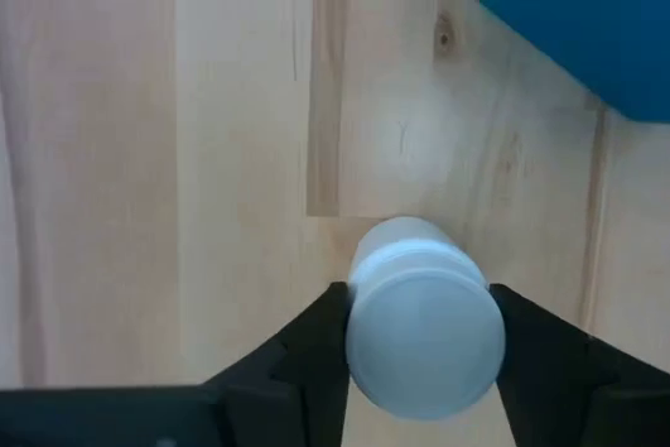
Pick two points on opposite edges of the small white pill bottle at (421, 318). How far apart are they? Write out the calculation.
Physical size ≈ 3.3 cm
Edges: (350, 318), (502, 318)
Size in the image = 502 - 350 = 152 px
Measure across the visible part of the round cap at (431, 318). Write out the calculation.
Physical size ≈ 3.3 cm
Edges: (349, 315), (502, 322)
Size in the image = √((502 - 349)² + (322 - 315)²) = 153 px
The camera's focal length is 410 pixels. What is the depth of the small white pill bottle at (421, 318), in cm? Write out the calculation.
Distance = focal length · physical size / size in the image = 410 · 3.3 / 152 = 8.9 cm
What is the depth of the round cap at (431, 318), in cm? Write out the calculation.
Distance = focal length · physical size / size in the image = 410 · 3.3 / 153 = 8.8 cm
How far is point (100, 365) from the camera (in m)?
0.157
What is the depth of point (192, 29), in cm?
15.1
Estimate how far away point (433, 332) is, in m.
0.088
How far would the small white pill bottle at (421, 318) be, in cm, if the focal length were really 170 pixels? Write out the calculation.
Distance = focal length · physical size / size in the image = 170 · 3.3 / 152 = 3.7 cm
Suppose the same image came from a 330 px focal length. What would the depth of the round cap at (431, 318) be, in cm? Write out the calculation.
Distance = focal length · physical size / size in the image = 330 · 3.3 / 153 = 7.1 cm
